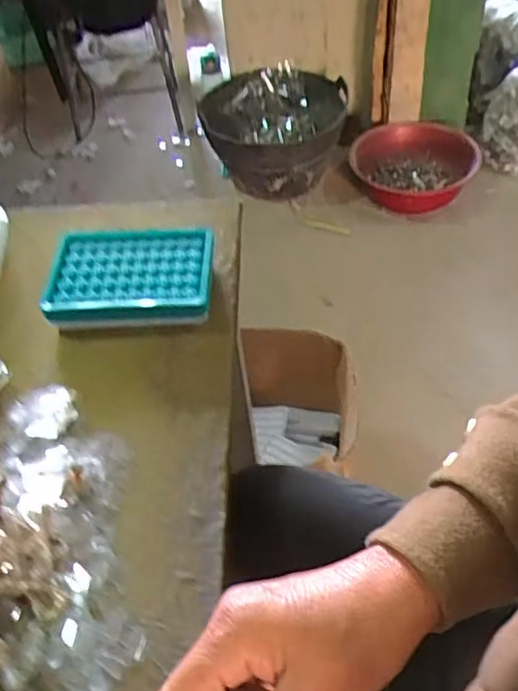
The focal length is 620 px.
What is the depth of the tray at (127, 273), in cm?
51.5
